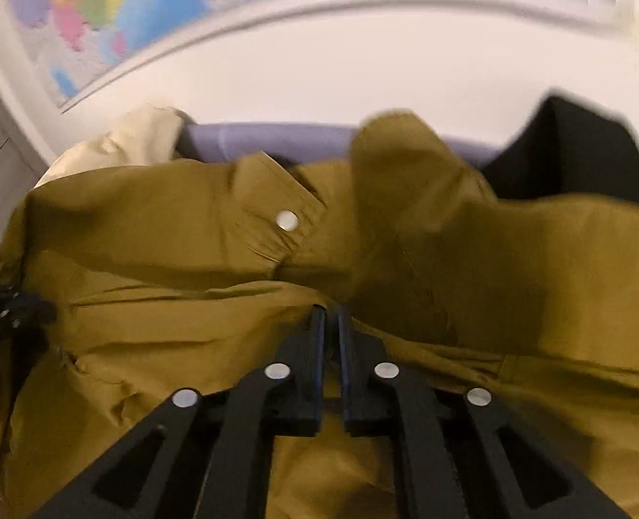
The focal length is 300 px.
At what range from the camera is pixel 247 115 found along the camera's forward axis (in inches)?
9.17

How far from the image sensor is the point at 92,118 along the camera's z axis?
35.8 centimetres

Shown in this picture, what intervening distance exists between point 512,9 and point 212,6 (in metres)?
0.187

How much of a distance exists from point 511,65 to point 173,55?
0.256 meters

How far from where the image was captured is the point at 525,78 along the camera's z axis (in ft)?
0.372

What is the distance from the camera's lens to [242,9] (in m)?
0.143

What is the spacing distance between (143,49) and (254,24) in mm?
143

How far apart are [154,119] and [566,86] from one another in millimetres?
381

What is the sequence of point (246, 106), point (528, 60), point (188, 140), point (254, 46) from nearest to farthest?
point (528, 60) → point (254, 46) → point (246, 106) → point (188, 140)

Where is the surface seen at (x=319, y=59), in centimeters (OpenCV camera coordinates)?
(-0.1, -12.5, 16.1)

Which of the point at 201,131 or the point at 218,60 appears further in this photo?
the point at 201,131

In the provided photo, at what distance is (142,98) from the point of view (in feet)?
0.883

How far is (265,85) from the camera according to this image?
196 millimetres

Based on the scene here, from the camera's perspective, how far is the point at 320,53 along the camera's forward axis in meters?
0.157

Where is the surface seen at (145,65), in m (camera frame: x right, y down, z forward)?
(-0.175, -0.187, 0.219)

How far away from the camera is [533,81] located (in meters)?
0.112

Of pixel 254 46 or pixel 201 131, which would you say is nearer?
pixel 254 46
